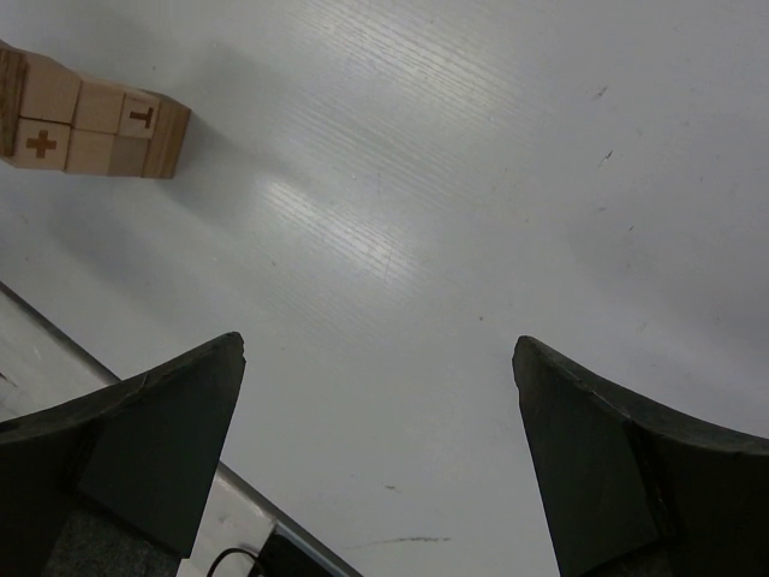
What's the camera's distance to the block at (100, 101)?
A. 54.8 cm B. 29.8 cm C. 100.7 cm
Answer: B.
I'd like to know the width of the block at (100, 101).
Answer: 2.7 cm.
